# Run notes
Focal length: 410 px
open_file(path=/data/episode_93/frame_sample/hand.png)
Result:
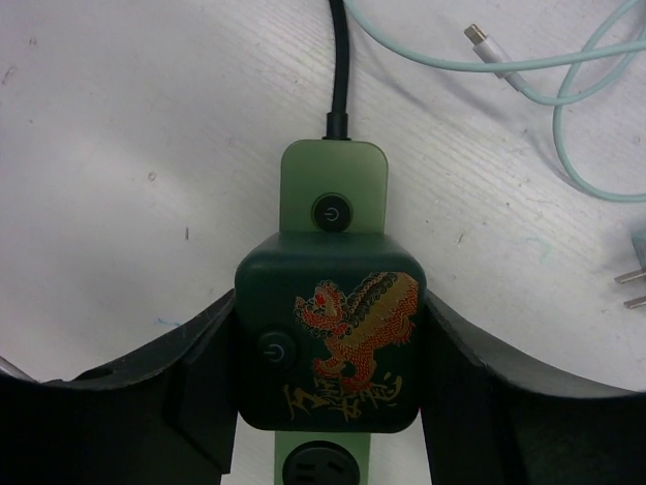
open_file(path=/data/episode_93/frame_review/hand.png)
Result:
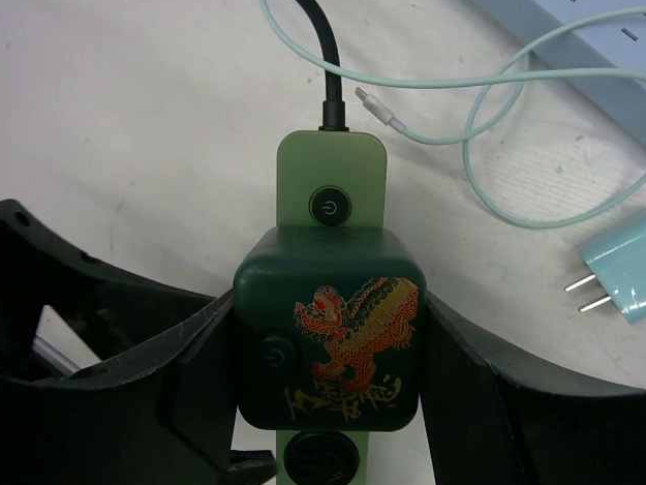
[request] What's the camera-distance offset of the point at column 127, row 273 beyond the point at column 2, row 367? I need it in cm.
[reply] 5.3 cm
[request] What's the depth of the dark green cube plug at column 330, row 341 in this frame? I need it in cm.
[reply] 11.6 cm
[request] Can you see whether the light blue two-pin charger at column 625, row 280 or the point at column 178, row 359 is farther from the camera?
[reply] the light blue two-pin charger at column 625, row 280
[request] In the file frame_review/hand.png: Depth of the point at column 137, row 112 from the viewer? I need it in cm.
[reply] 32.2 cm
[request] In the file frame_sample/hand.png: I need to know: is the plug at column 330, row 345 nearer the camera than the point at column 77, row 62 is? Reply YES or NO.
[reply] YES
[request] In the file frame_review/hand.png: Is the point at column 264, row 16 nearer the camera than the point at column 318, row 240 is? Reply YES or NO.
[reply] NO
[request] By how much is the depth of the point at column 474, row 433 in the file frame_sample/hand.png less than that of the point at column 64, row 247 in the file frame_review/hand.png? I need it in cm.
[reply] 12.0 cm
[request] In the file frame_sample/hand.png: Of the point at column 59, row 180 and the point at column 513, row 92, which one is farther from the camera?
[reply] the point at column 59, row 180
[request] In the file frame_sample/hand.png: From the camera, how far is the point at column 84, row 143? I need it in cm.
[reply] 21.8 cm
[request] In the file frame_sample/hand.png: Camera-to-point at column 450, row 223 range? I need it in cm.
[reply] 19.5 cm
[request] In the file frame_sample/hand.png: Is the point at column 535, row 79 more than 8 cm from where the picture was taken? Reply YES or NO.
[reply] YES
